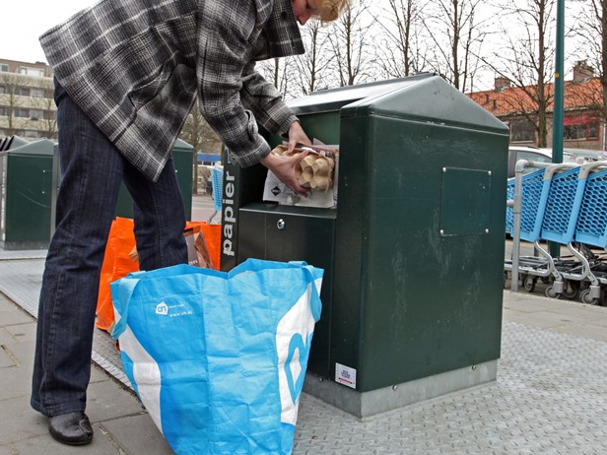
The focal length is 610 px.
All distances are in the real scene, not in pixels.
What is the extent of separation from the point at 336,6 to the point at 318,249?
0.89 meters

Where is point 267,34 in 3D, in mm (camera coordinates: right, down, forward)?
(-133, -714, 2251)

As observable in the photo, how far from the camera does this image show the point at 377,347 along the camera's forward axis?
221 centimetres

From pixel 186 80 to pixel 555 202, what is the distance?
4339 millimetres

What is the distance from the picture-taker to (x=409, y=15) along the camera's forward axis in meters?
24.2

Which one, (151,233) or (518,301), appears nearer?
(151,233)

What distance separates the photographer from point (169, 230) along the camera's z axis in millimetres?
2465

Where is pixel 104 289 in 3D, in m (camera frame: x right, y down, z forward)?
(-1.13, 0.35, 3.54)

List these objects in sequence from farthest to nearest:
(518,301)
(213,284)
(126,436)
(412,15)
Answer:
(412,15) → (518,301) → (126,436) → (213,284)

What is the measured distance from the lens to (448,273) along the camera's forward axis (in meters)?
2.44

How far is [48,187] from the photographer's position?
7.14 meters

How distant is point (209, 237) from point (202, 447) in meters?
1.62

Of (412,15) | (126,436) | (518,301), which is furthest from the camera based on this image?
(412,15)

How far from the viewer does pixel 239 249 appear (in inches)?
111

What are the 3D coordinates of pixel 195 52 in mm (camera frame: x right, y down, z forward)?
(-384, -623, 2171)

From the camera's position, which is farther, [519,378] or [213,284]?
[519,378]

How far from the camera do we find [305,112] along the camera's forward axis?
264cm

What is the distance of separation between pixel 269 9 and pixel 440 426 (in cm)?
160

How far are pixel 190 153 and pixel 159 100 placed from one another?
124 inches

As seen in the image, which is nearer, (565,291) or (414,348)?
(414,348)

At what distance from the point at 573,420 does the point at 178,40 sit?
2.00 meters

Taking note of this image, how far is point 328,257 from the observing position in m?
2.30

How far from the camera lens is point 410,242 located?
229 centimetres
